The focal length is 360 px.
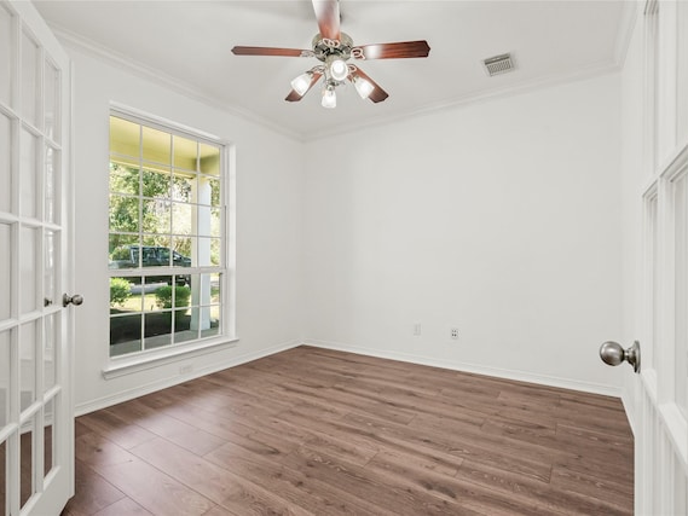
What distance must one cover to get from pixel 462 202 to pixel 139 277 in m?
3.08

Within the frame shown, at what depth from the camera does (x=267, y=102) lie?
369 cm

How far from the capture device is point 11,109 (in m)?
1.26

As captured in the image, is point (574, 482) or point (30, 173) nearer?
point (30, 173)

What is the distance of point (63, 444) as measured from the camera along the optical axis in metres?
1.66

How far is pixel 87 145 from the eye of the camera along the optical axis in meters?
2.73

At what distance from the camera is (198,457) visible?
6.79ft

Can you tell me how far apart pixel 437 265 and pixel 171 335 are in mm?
2690

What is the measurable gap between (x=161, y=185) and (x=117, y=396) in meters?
1.83

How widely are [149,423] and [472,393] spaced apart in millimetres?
2440

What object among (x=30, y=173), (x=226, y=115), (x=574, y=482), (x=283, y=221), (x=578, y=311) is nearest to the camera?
(x=30, y=173)

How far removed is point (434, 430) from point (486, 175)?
235cm

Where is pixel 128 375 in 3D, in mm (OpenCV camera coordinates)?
(-1744, 953, 2972)

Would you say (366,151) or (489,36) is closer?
(489,36)

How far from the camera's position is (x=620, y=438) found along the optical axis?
7.11ft

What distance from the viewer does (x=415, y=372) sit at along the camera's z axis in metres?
3.50

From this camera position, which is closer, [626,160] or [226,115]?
[626,160]

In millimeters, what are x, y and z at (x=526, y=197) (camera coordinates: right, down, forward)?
(1670, -552, 3215)

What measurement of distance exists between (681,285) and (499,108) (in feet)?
10.7

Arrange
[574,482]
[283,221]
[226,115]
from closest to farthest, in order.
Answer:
1. [574,482]
2. [226,115]
3. [283,221]

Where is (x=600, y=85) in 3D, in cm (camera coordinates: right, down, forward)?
(211, -142, 288)

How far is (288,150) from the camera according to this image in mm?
4498

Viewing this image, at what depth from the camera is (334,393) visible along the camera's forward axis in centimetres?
300
